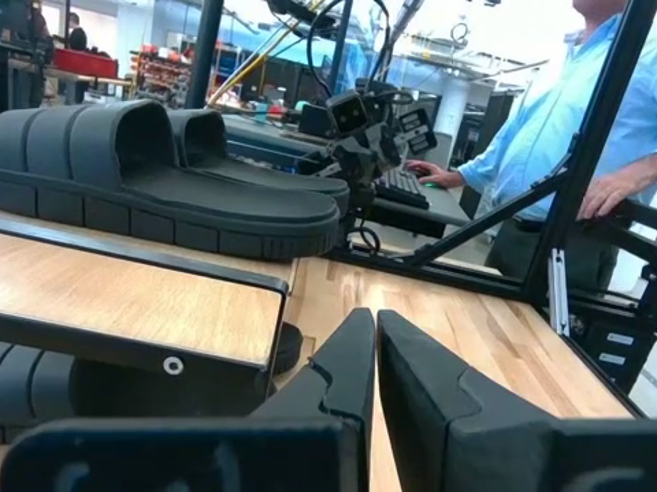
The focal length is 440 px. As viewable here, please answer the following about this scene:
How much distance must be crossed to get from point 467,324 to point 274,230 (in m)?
0.425

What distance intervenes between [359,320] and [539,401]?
0.448 m

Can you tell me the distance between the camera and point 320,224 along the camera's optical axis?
11.10 inches

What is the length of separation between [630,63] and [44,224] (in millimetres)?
667

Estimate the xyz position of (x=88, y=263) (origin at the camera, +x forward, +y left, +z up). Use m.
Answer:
(0.215, 0.116, -0.008)

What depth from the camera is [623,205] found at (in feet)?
2.362

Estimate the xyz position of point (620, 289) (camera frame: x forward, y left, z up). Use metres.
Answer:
(0.782, -0.525, -0.077)

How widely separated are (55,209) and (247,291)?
5.14 inches

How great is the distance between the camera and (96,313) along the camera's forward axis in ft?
0.585

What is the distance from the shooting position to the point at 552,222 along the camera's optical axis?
2.257ft

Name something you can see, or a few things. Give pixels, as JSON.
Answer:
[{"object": "light blue shirt", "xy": [617, 123]}]

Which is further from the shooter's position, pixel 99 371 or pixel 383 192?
pixel 383 192

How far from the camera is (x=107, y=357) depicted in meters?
0.168

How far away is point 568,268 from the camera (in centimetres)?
74.3

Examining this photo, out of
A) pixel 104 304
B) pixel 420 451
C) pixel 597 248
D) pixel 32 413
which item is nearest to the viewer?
pixel 420 451

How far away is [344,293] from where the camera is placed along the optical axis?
61.9 centimetres

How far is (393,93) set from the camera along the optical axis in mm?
544

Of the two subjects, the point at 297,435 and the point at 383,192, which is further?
the point at 383,192
